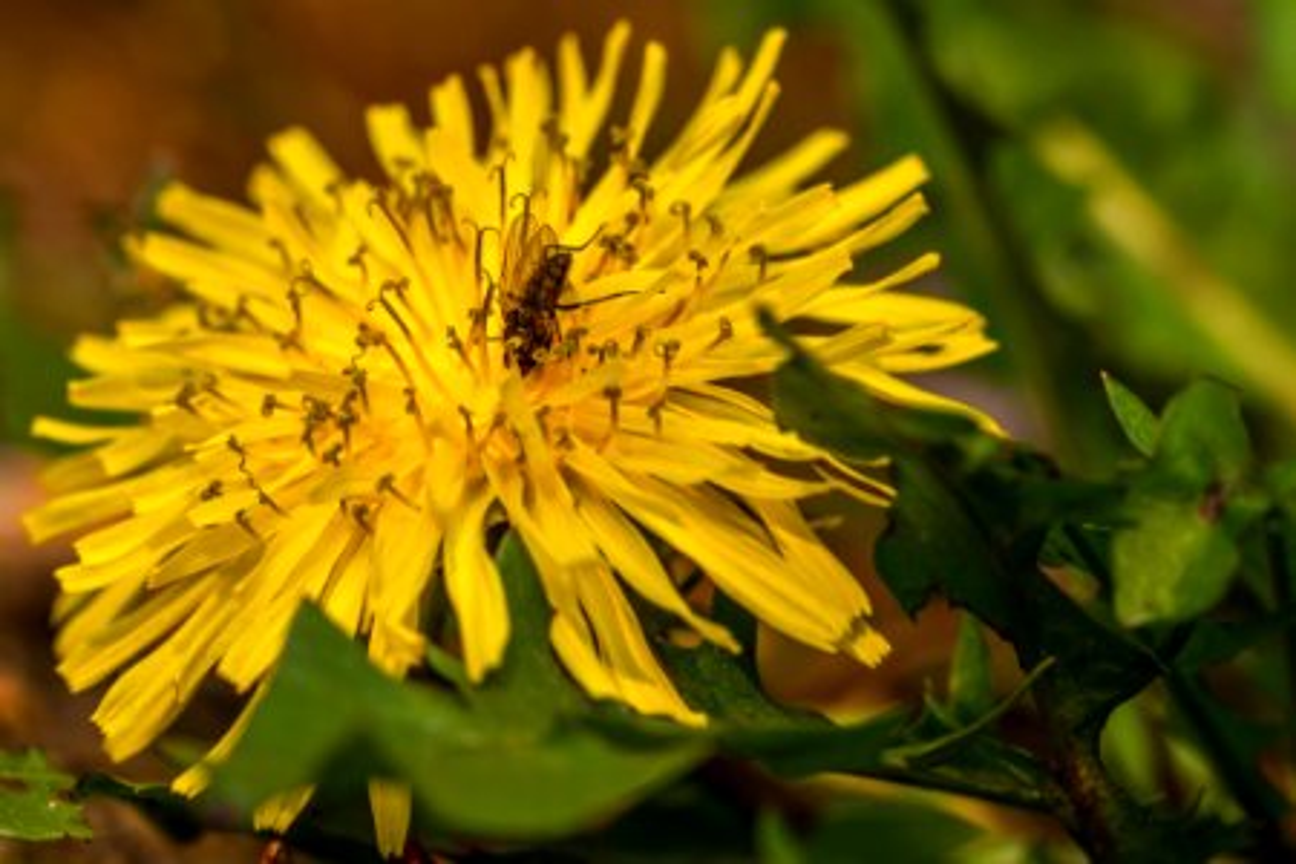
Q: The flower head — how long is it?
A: 3.7 centimetres
